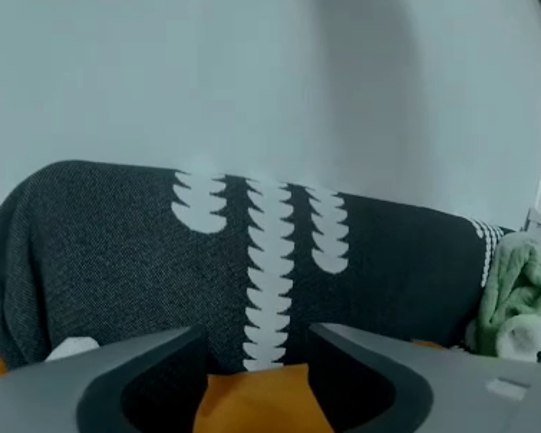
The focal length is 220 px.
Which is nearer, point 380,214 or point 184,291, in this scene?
point 184,291

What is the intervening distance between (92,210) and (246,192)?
0.414 ft

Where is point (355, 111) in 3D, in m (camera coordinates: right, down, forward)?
(0.114, -0.142, 0.268)

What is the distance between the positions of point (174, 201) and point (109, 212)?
51 millimetres

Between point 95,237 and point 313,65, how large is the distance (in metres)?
0.29

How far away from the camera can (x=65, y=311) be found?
0.12 m

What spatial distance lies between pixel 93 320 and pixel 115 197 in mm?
98

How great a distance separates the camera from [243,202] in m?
0.18

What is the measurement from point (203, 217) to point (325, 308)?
14.5cm

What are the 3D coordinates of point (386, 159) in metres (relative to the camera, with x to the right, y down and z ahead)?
(0.179, -0.088, 0.310)

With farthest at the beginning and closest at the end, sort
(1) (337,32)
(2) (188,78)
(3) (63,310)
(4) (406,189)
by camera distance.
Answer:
(4) (406,189) > (1) (337,32) > (2) (188,78) > (3) (63,310)

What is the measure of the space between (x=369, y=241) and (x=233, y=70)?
23.8cm

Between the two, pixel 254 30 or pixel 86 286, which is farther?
pixel 254 30

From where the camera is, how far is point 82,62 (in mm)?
144

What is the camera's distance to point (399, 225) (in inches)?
10.49

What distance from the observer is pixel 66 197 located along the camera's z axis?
0.13 m

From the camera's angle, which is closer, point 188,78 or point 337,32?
point 188,78

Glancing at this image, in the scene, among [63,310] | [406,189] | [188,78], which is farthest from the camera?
[406,189]

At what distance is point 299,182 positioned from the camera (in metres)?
0.27

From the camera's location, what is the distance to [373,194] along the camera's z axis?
0.32 metres

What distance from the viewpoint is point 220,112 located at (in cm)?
21.1

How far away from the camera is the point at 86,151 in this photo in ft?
0.56

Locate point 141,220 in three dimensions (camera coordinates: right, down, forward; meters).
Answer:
(-0.097, 0.002, 0.148)
